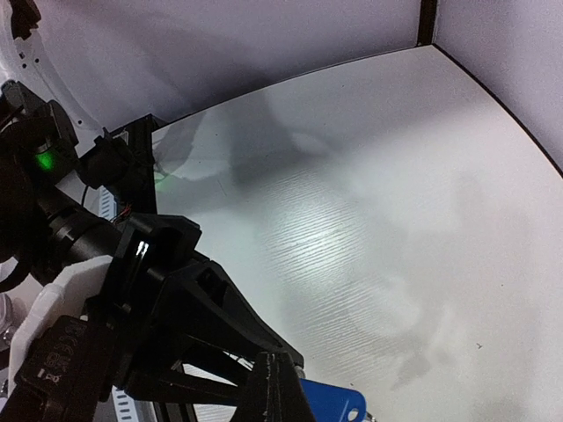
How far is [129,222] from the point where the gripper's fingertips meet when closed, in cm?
8.2

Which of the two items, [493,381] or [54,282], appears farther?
[493,381]

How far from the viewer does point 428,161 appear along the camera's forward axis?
0.44 m

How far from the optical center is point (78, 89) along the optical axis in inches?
20.22

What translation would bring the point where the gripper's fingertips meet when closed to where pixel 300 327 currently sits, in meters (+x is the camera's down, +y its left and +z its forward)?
(0.092, -0.033, 0.262)

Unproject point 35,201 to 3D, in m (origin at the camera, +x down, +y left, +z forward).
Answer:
(-0.006, 0.138, 0.137)

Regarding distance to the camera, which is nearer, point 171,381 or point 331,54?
point 171,381

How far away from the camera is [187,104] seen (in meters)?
0.65

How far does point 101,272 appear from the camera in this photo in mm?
112

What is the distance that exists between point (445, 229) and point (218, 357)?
36.1cm

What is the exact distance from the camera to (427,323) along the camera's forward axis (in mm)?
325

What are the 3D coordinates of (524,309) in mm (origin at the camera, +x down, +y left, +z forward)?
(132, -342, 296)

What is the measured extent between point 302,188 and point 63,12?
1.796 ft

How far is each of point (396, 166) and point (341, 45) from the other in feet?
1.22

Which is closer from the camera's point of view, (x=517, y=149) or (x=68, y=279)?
(x=68, y=279)

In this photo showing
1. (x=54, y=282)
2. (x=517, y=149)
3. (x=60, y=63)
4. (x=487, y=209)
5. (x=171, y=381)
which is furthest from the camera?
(x=60, y=63)

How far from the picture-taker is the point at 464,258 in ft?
1.16

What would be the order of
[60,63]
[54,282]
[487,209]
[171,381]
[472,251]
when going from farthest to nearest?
[60,63], [487,209], [472,251], [171,381], [54,282]

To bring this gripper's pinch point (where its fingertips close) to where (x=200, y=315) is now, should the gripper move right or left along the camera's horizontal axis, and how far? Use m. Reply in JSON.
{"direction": "left", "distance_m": 0.031}

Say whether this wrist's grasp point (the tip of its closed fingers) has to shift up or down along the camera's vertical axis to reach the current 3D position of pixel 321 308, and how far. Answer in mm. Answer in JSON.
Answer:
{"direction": "down", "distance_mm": 69}

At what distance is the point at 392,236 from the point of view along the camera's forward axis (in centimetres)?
39.2

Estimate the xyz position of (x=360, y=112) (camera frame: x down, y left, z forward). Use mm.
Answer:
(-181, -159, 517)

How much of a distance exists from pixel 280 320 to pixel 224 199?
0.688ft

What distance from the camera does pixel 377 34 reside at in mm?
621

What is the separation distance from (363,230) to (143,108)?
53.8 cm

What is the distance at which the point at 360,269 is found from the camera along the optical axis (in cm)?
37.9

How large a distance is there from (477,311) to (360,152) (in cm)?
30.2
